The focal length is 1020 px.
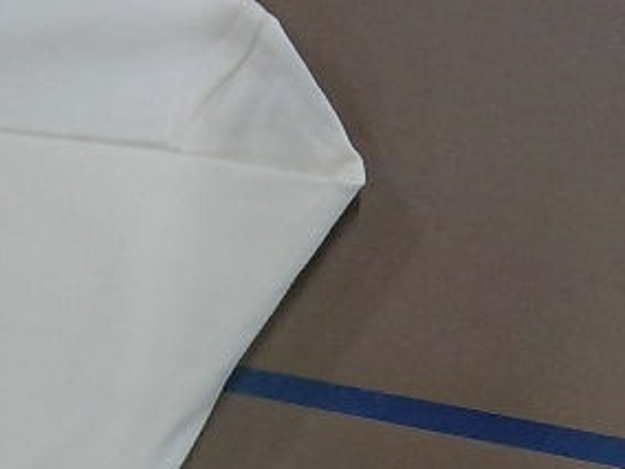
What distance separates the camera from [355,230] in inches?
14.33

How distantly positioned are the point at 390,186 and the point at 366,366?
0.065m

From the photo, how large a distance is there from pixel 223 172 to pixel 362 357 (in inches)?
3.31

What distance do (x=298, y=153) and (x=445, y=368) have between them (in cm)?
9.4

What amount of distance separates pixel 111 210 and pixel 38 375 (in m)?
0.065

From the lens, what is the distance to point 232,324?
0.370 m

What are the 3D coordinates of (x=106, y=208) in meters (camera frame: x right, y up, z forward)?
(-0.074, 0.009, 0.384)

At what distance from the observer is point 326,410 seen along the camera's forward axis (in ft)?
1.179

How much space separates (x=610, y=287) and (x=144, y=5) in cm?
19.9

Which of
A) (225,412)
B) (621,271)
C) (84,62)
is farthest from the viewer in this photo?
(84,62)

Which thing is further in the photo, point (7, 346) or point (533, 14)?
point (7, 346)

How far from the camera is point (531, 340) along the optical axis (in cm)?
34.5

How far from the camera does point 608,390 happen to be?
1.105ft

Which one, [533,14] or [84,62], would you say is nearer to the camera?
[533,14]

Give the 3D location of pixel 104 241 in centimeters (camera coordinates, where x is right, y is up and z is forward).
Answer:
(-7.4, -0.3, 38.3)

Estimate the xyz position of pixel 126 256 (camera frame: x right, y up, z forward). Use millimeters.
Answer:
(-66, -8, 380)

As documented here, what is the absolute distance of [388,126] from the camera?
0.365 meters

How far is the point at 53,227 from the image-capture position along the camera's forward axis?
38.7 centimetres

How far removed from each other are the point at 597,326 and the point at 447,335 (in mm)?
52

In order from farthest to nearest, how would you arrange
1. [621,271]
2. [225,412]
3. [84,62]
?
[84,62]
[225,412]
[621,271]

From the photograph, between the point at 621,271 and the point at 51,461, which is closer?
the point at 621,271

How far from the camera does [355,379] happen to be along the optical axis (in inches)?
14.10

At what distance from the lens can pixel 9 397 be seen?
382 mm
